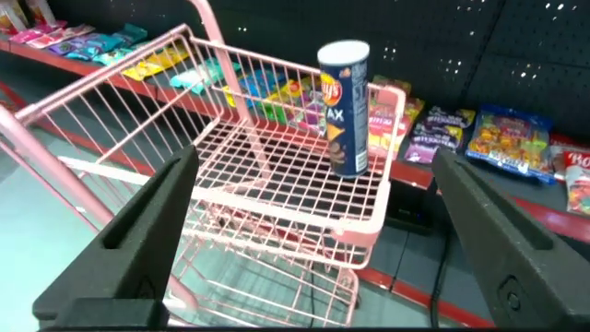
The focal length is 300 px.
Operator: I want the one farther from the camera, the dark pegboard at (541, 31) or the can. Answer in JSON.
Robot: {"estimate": "dark pegboard"}
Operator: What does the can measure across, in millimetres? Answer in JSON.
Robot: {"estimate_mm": 59}
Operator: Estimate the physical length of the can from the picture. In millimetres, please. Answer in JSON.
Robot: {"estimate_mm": 212}
